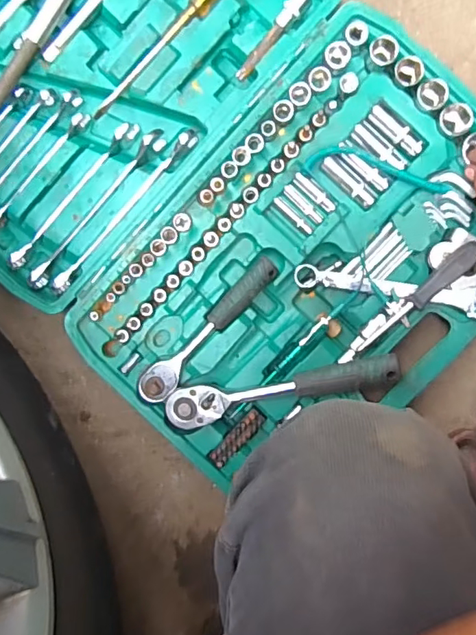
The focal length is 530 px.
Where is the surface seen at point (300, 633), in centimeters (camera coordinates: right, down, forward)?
(3.2, 16.2, 26.8)

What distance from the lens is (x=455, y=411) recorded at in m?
0.586

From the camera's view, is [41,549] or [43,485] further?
[43,485]

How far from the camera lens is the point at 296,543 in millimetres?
281

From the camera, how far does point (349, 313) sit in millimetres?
558

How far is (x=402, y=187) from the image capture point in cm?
53.7

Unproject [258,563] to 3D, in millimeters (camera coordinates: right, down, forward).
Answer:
(12, 141, 300)

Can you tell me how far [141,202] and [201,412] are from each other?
0.755 feet

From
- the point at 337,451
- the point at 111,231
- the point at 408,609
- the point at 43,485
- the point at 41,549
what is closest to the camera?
the point at 408,609

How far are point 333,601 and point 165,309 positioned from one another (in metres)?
0.361

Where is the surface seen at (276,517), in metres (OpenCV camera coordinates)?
(0.022, 0.112, 0.293)

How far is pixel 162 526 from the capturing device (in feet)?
2.003

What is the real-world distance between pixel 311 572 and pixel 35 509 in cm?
30.7

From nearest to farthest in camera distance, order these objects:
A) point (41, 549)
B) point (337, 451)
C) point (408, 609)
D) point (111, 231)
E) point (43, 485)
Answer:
point (408, 609)
point (337, 451)
point (41, 549)
point (43, 485)
point (111, 231)

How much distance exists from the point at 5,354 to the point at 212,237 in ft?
0.824

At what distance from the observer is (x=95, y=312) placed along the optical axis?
0.557 meters

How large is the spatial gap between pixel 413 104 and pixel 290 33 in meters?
0.142

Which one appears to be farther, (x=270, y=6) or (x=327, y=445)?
(x=270, y=6)

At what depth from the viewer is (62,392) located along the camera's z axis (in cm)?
60.9

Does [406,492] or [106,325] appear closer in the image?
[406,492]

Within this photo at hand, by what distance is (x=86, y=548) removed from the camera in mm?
489

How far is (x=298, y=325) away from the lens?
1.849 ft

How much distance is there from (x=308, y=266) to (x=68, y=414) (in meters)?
0.324
